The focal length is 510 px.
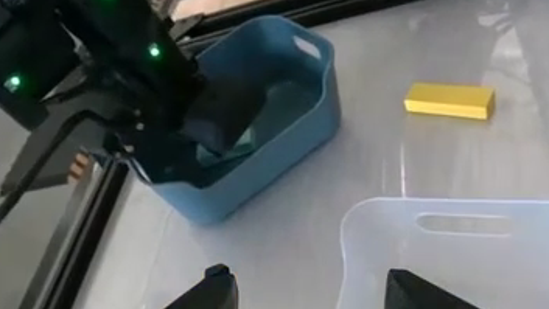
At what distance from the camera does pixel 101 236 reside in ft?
1.700

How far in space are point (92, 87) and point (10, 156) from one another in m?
2.507

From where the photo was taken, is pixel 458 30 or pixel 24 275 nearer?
pixel 458 30

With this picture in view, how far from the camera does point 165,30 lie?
0.379 meters

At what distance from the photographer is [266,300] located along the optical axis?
15.38 inches

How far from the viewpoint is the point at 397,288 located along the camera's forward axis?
0.315 feet

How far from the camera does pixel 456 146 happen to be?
42.5 centimetres

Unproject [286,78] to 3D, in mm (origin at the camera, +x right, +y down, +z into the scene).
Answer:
(13, -81, 555)

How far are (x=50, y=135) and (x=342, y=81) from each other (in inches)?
11.99

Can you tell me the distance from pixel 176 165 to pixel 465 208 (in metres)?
0.247

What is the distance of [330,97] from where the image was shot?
0.452 m

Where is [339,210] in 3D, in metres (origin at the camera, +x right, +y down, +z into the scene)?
(0.055, 0.048, 0.426)

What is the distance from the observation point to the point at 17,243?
6.747 feet

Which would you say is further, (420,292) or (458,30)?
(458,30)

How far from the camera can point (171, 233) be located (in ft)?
1.581

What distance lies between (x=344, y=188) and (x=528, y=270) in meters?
0.161

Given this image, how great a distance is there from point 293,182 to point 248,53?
0.521 feet

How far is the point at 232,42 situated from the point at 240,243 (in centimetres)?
21.3

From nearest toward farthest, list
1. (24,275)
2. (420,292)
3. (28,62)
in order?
(420,292), (28,62), (24,275)

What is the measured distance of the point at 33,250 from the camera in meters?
1.977

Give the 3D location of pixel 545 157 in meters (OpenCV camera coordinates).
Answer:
(0.206, 0.003, 0.386)

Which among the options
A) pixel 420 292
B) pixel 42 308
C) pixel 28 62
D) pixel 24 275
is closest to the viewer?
pixel 420 292
